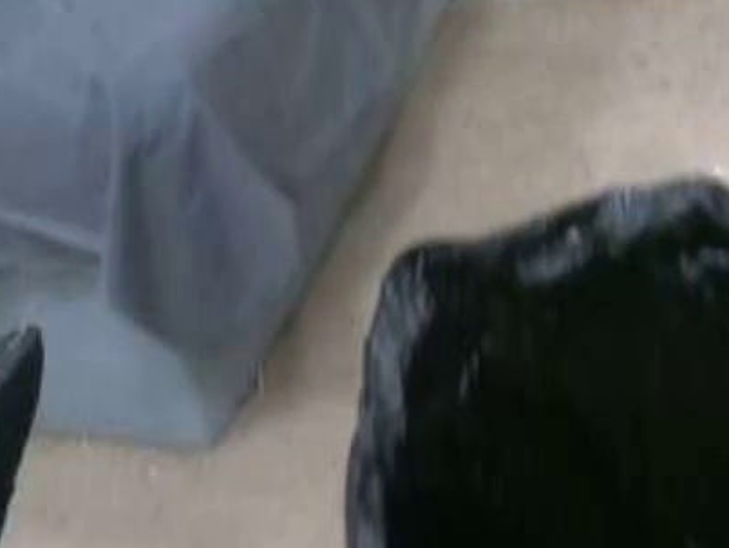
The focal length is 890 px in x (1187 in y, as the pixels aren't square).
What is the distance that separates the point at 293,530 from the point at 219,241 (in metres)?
0.190

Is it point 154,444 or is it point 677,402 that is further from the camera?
point 154,444

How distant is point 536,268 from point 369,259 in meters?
0.531

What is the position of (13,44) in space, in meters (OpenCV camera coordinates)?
(-0.300, -0.147, 0.759)

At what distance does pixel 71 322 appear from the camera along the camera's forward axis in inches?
31.19

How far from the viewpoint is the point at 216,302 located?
73.0cm

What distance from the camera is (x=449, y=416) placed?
1.413ft

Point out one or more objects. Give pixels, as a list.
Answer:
- bin (653, 539)

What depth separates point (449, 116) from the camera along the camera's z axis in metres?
1.127

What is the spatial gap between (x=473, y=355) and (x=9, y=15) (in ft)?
1.904

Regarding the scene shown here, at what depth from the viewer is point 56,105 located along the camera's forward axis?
68.7 cm

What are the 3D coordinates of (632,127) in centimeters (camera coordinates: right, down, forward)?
(29.3, -11.8, 100.8)

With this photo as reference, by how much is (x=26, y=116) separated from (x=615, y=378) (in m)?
0.480

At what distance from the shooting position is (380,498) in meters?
0.366

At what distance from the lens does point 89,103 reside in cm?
67.6

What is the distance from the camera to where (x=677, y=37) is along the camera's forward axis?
111.6 cm

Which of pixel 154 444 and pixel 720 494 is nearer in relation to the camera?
pixel 720 494

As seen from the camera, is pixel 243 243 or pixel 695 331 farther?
pixel 243 243
